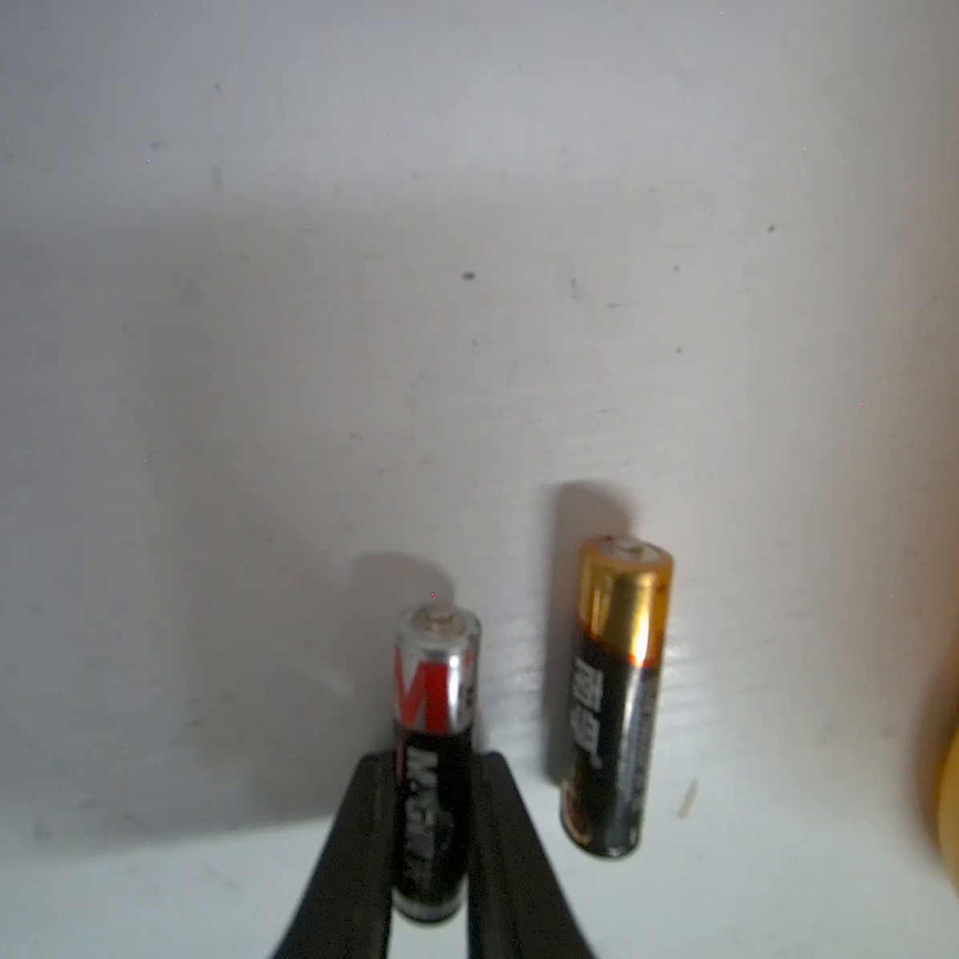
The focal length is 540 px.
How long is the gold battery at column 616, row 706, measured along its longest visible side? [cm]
5.1
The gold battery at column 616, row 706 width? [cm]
1.3
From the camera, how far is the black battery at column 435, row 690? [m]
0.078
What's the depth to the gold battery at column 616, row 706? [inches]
3.3
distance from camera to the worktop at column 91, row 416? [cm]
7.7
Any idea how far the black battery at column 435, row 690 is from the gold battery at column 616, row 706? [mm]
29
